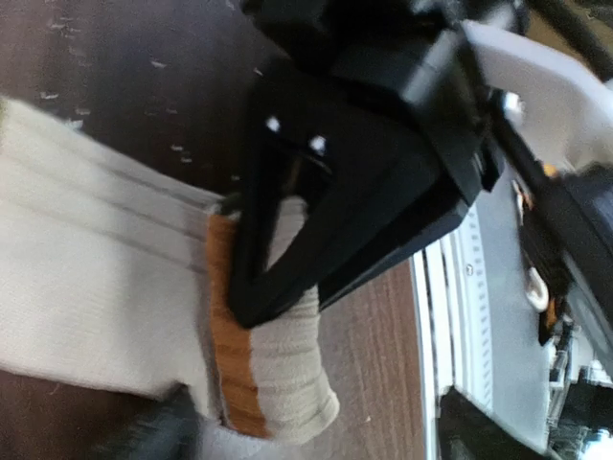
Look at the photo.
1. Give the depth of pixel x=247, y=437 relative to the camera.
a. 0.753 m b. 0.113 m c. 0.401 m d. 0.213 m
b. 0.113 m
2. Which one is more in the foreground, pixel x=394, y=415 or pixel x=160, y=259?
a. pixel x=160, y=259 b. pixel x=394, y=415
a. pixel x=160, y=259
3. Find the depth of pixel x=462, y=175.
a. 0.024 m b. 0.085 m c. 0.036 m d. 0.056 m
b. 0.085 m
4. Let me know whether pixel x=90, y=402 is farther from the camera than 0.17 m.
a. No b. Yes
a. No
